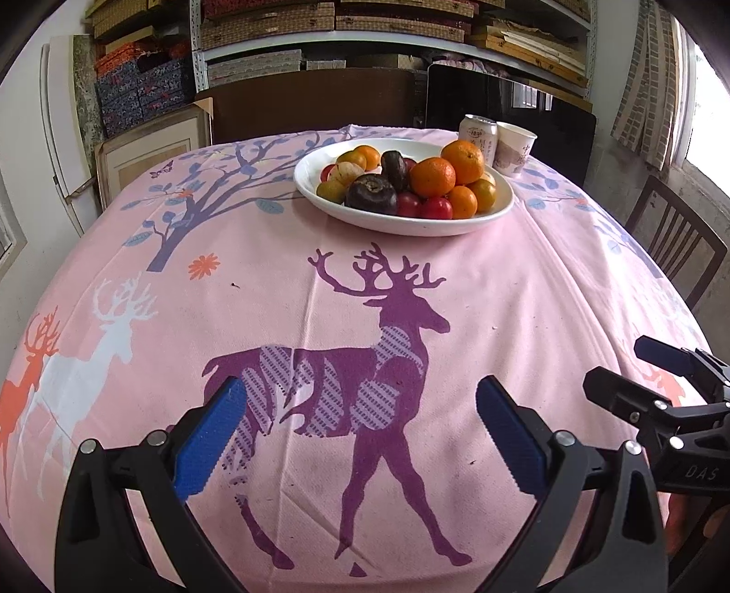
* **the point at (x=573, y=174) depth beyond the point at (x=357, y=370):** 0.923 m
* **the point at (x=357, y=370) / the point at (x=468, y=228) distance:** 0.154 m
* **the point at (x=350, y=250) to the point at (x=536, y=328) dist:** 0.166 m
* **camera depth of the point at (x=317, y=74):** 0.833 m
